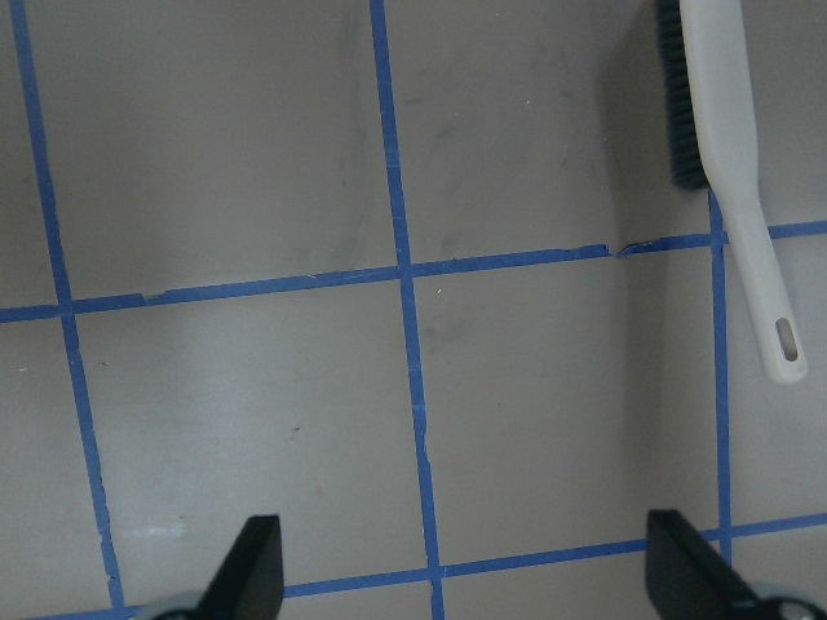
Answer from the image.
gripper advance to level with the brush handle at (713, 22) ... 9.5 inches
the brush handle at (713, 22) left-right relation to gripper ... Right
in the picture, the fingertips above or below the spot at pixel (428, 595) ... Above
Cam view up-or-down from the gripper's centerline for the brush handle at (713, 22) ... Up
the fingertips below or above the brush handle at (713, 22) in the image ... Below
